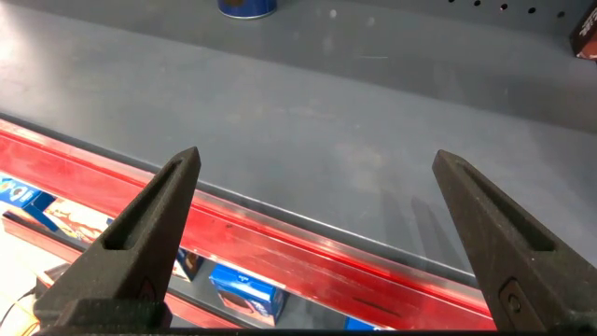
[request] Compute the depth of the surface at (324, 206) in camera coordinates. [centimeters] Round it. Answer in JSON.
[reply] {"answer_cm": 17}
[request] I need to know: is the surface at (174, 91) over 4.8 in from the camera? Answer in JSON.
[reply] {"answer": true}
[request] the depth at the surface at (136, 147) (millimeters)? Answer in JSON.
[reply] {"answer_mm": 197}
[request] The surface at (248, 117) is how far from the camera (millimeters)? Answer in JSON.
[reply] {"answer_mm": 211}
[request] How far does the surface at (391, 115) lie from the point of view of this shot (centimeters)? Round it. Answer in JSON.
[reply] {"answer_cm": 21}
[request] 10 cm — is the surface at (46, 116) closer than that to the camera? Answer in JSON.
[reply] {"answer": false}
